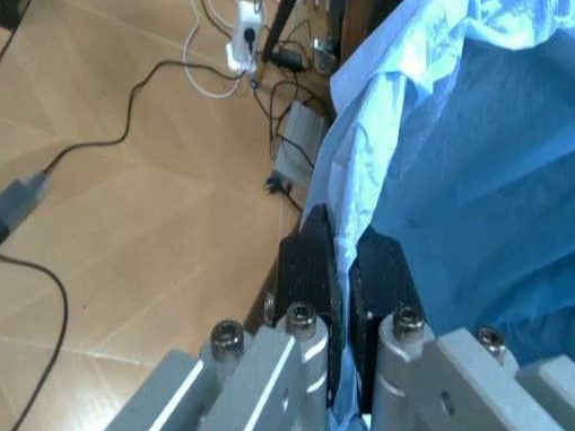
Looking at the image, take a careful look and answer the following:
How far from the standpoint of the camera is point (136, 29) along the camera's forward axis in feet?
3.983

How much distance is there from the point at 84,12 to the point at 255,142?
60.7 cm

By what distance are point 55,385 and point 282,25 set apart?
89.8 cm

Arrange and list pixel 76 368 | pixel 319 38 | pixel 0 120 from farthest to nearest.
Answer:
1. pixel 319 38
2. pixel 0 120
3. pixel 76 368

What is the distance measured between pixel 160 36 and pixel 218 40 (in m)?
0.197

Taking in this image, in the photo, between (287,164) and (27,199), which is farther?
(287,164)

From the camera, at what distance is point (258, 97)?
1.278 meters

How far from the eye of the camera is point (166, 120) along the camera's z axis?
110.8 centimetres

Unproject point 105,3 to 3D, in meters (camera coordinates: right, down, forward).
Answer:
(-0.584, -0.512, 1.218)

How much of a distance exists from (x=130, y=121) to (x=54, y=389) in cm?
56.3

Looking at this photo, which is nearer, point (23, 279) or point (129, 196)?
point (23, 279)

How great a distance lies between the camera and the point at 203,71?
124.2 centimetres

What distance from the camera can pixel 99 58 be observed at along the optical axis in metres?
1.119

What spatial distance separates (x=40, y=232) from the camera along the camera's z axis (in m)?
0.858

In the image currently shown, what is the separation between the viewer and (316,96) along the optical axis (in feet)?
4.519

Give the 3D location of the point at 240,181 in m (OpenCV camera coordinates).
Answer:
(-0.138, -0.076, 1.106)

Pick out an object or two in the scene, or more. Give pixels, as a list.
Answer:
- light blue bag (487,158)

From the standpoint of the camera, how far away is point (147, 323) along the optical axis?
853 millimetres
